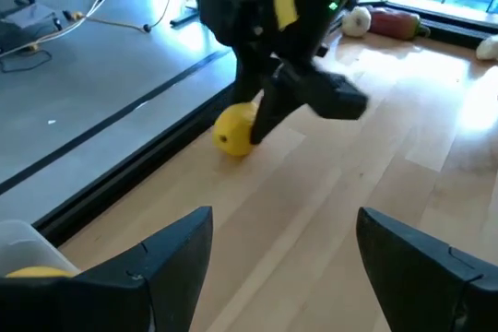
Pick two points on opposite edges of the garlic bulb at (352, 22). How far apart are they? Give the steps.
Real span ≈ 4.7 cm
Edge pixels: (341, 22), (371, 22)
Apparent span = 371 - 341 = 30 px
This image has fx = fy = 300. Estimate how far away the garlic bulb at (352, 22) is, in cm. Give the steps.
Depth = focal length × real span / apparent span = 300 × 4.7 / 30 = 47.0 cm
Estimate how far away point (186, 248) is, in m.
0.080
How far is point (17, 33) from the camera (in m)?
2.392
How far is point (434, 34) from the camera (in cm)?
49.8
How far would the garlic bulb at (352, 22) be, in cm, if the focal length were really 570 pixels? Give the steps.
Depth = focal length × real span / apparent span = 570 × 4.7 / 30 = 89.3 cm
